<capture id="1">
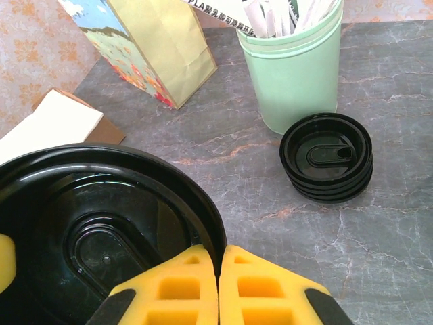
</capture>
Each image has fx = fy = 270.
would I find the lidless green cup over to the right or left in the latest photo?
right
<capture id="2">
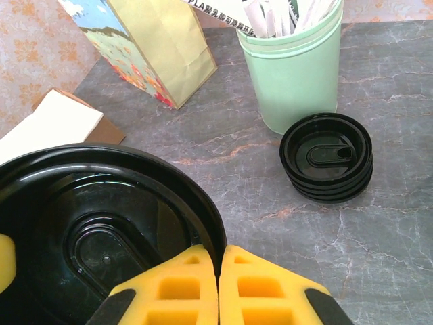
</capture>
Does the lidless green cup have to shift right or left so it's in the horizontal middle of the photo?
left
